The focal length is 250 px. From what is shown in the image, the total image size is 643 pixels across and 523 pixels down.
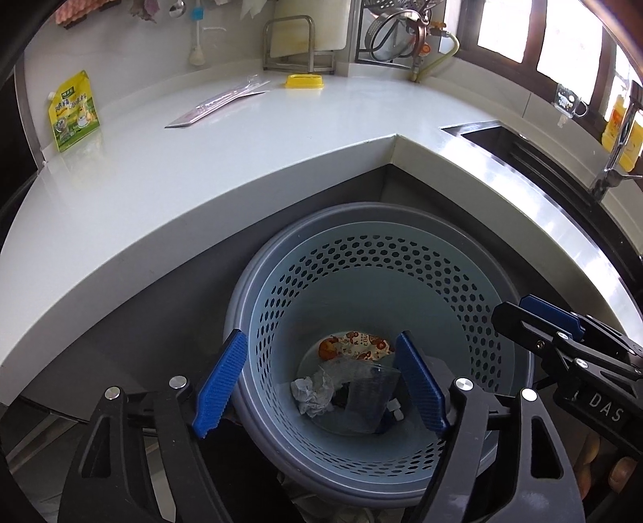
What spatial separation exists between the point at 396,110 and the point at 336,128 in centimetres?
14.6

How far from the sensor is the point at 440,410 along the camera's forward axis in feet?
0.21

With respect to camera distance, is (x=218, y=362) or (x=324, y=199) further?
(x=324, y=199)

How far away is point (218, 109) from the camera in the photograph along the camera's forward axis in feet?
0.85

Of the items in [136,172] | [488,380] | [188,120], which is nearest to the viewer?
[136,172]

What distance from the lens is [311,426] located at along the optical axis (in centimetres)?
29.6

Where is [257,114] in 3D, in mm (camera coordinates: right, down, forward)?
(-73, -177, 235)

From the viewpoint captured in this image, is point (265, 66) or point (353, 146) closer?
point (353, 146)

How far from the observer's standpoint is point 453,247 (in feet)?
0.79

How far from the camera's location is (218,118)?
0.23 meters

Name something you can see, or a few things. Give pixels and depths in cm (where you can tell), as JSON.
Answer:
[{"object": "yellow lid", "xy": [304, 81], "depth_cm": 33.3}, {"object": "green-yellow pouch", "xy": [72, 111]}, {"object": "clear plastic cup", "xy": [368, 398]}, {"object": "white counter", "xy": [201, 169], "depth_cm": 15.6}, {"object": "printed wrapper", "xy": [354, 346], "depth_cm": 38.1}, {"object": "blue perforated trash basket", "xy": [462, 282], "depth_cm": 24.9}]

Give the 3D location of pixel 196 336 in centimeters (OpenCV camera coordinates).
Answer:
(-12.0, 6.4, 20.8)

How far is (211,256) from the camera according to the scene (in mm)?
171

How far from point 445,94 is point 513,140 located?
24.1 cm

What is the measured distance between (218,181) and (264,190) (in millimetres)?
33

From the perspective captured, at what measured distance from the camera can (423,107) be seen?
33.1cm

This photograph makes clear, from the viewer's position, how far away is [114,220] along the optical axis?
121mm

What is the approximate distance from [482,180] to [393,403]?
0.32 m
